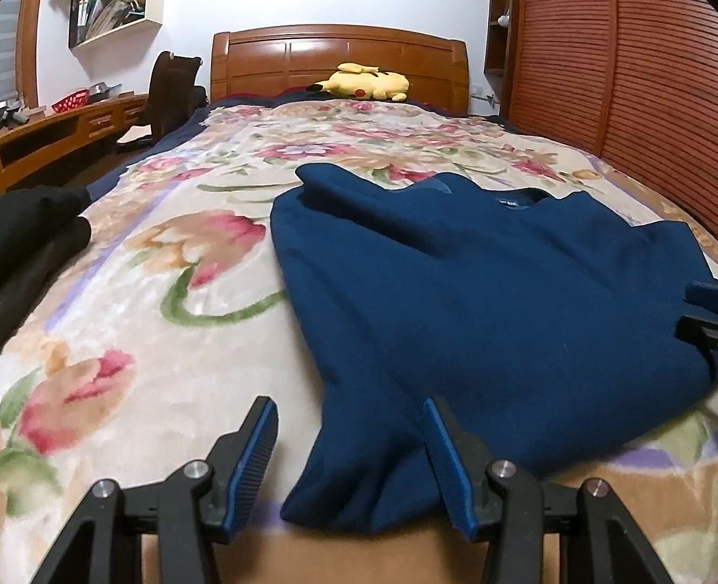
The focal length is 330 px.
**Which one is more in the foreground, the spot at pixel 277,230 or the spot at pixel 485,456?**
The spot at pixel 485,456

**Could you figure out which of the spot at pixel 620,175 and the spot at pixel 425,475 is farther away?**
The spot at pixel 620,175

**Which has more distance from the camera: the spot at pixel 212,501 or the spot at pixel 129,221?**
The spot at pixel 129,221

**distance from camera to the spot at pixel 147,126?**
~122.5cm

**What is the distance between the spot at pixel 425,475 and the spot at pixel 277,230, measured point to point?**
~20.7cm

